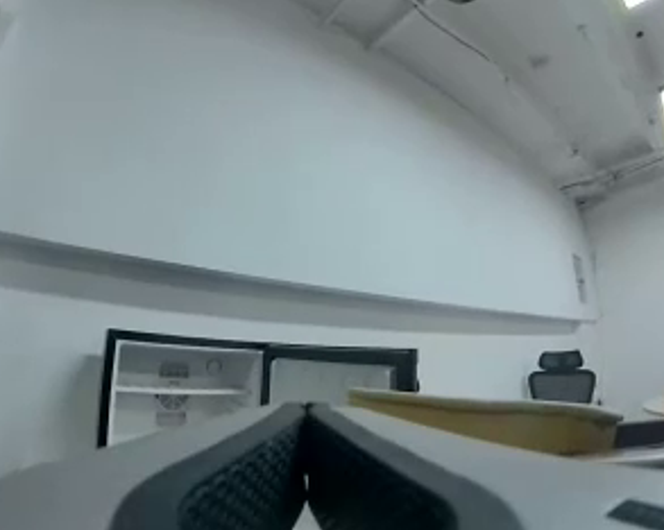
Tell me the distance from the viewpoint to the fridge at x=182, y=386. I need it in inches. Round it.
37

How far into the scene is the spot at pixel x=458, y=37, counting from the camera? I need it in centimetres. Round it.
186

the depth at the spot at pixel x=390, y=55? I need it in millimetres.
2070

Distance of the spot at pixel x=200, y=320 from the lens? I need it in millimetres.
1256

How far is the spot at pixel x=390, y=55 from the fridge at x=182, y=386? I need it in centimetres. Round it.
228

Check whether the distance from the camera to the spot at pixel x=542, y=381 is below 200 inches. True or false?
True.

